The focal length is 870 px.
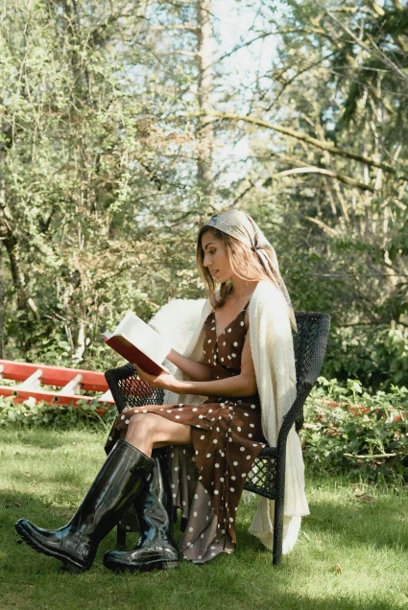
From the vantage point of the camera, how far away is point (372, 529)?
3.99 m

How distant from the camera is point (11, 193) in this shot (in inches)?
326

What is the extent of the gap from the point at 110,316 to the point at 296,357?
4.27m

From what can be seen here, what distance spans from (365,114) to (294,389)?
8.03m

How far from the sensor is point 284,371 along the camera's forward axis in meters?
3.50

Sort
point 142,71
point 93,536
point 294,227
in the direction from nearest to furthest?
point 93,536, point 142,71, point 294,227

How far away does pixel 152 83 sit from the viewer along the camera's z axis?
8.96 metres

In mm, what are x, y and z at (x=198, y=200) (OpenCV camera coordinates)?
(-58, -1042, 8732)

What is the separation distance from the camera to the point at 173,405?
11.8 feet

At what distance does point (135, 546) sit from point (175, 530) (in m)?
0.63

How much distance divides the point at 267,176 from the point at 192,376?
841 centimetres

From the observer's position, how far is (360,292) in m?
10.0

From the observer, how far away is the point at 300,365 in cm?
390

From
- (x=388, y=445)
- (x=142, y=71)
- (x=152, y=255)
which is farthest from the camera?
(x=142, y=71)

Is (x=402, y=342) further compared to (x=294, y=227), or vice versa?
(x=294, y=227)

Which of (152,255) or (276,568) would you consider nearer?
(276,568)

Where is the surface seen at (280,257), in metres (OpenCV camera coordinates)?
(0.91, -0.56, 10.32)

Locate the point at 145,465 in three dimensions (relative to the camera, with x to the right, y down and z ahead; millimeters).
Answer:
(-223, 612, 3313)

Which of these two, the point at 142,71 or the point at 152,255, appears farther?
the point at 142,71

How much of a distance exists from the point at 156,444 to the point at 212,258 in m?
0.79

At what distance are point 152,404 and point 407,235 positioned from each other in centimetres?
407

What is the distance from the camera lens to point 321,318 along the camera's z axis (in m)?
3.87

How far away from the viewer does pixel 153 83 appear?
8.83 m
